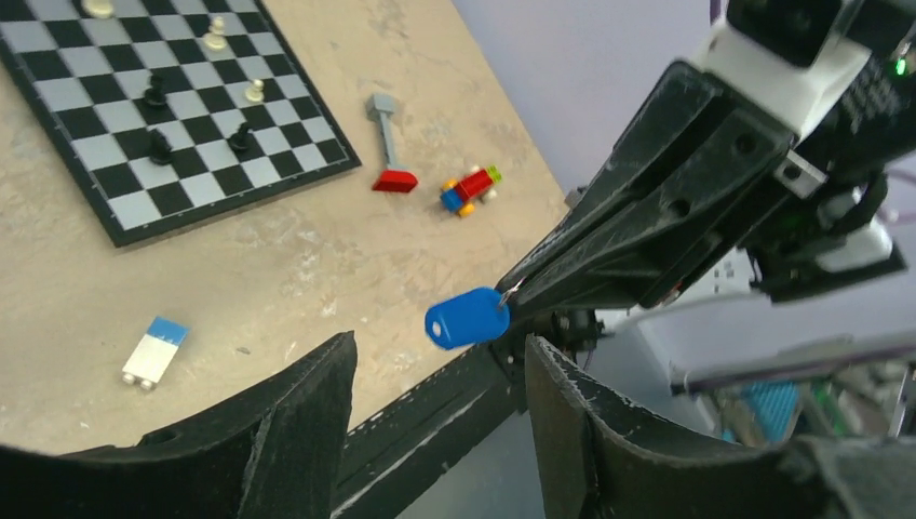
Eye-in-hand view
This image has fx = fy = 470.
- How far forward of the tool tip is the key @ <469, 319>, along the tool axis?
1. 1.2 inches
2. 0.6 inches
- 1
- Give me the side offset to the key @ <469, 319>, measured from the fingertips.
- Right by 0.4 inches.
